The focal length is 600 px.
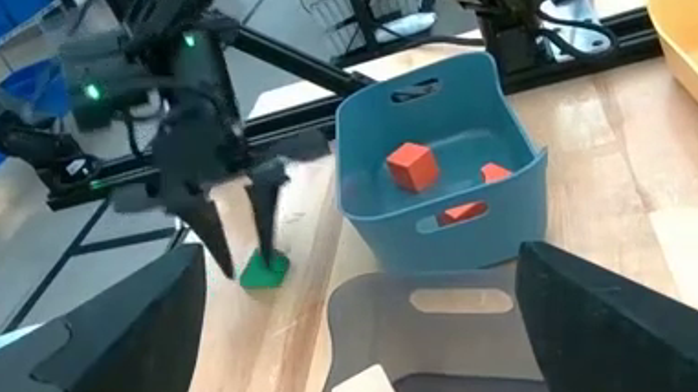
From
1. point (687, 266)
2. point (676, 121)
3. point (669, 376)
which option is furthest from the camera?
point (676, 121)

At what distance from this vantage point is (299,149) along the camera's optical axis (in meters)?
0.509

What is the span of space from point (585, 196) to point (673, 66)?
14.4 cm

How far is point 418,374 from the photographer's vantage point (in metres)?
0.376

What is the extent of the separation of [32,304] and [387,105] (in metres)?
2.031

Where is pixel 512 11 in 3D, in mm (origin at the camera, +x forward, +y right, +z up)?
(558, 151, 173)

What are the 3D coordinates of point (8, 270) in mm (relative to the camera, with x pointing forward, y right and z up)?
(2386, -1432, -312)

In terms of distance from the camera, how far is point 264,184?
1.471 feet

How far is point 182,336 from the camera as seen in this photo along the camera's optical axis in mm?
90

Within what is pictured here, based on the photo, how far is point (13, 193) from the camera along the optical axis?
3.103 m

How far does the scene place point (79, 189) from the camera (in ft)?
2.437

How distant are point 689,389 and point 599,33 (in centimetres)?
57.0

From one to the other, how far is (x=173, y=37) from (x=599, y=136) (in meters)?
0.347

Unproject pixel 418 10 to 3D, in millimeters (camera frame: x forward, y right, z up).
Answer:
(2604, 301, 822)

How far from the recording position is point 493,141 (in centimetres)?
52.2

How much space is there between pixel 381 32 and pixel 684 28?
7.007ft

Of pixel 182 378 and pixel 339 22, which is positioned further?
pixel 339 22

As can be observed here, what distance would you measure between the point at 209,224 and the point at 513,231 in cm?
23.0

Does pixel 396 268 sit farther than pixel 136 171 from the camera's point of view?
No

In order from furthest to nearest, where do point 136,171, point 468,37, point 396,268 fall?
point 136,171 → point 468,37 → point 396,268

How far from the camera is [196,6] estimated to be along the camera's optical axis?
42.8 centimetres

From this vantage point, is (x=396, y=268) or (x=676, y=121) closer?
(x=396, y=268)

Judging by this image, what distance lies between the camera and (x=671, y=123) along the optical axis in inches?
18.53
